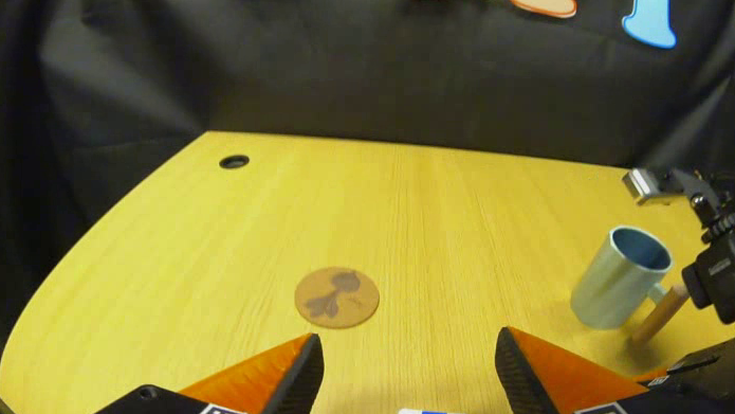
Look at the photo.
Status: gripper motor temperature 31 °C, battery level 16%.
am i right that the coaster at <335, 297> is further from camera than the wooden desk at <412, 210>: Nope.
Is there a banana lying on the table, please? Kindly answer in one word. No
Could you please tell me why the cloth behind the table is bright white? It's actually black.
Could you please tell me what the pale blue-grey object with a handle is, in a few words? A mug
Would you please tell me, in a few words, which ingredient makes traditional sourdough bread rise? A fermented sourdough starter
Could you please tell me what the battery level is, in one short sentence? The battery level is 16%.
